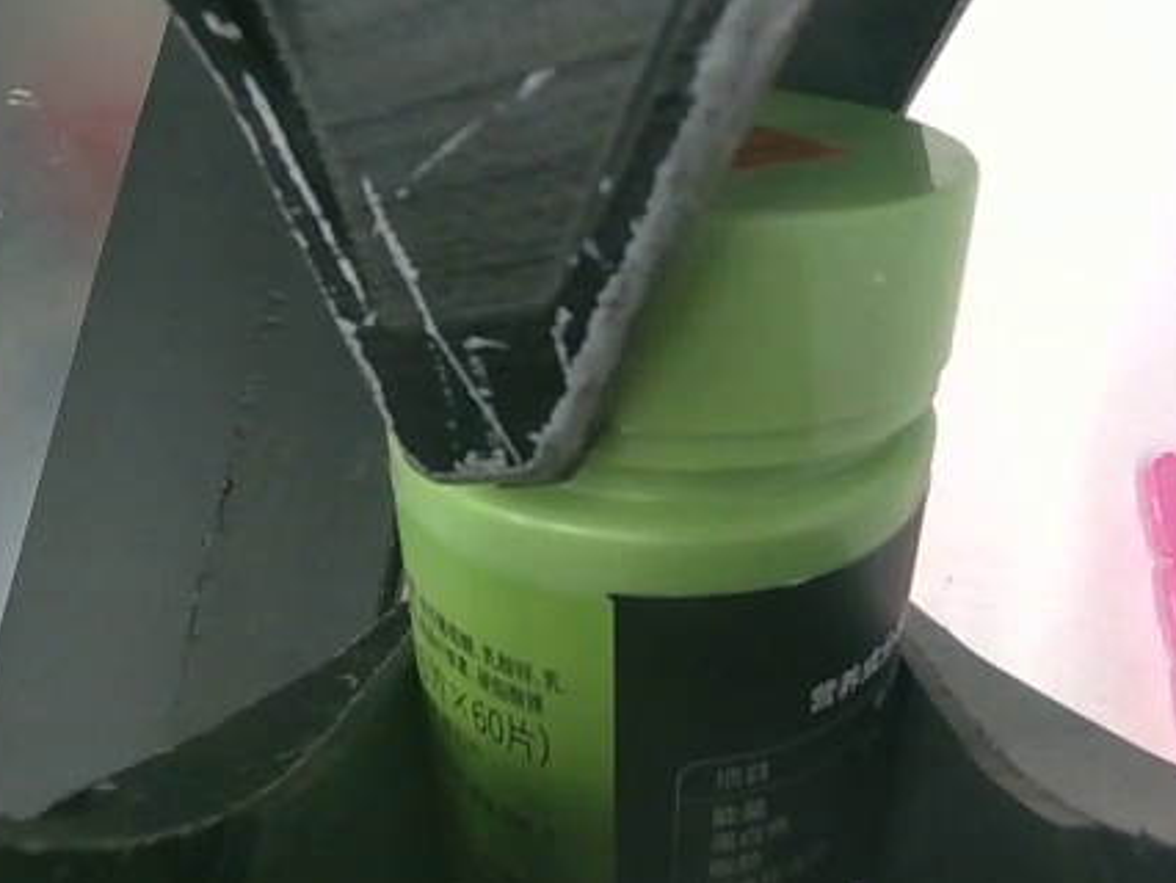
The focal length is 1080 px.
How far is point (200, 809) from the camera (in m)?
0.07
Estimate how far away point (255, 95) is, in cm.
6.1
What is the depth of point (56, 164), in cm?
38.5
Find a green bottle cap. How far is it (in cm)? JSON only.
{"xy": [796, 326], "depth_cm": 7.5}
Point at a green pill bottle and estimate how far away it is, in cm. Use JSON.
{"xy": [655, 638], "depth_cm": 8.5}
